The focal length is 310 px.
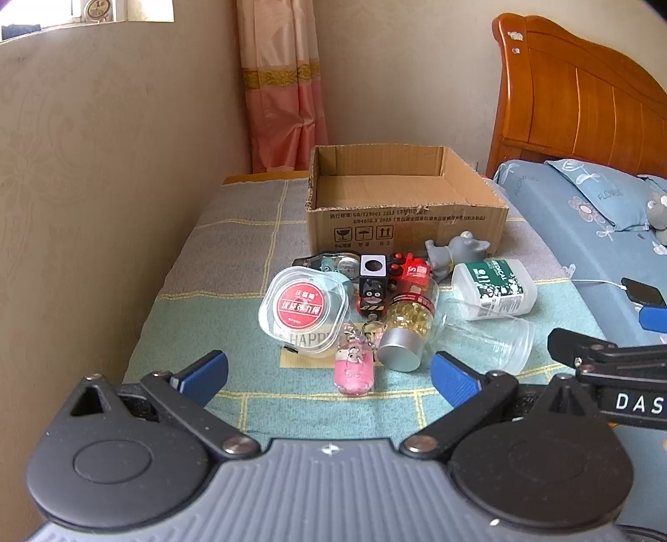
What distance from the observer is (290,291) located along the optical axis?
0.28 m

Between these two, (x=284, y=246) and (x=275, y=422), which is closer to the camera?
(x=275, y=422)

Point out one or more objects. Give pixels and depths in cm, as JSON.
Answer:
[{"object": "mat", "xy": [215, 321], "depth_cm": 31.5}, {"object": "pink bottle", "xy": [354, 370], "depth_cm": 24.7}, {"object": "cardboard box", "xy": [406, 225], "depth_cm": 34.2}]

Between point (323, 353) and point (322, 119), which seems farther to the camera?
point (322, 119)

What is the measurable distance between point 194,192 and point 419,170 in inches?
17.19

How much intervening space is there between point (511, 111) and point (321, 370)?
1.10 meters

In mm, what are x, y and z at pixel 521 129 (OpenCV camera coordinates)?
(694, -546, 878)

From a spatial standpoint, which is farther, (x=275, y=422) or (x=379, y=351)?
(x=379, y=351)

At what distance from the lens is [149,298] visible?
0.41 m

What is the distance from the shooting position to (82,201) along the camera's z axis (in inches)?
10.32

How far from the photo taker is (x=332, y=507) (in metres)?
0.04

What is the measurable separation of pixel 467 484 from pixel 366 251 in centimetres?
32.9

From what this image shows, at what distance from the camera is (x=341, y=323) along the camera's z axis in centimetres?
26.7

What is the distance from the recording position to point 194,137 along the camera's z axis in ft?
1.76

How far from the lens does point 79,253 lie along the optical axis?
26.5cm

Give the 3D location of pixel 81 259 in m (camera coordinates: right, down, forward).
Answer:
(-0.283, -0.023, 0.268)

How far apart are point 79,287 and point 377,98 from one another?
1.12 m

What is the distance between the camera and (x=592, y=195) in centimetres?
71.8
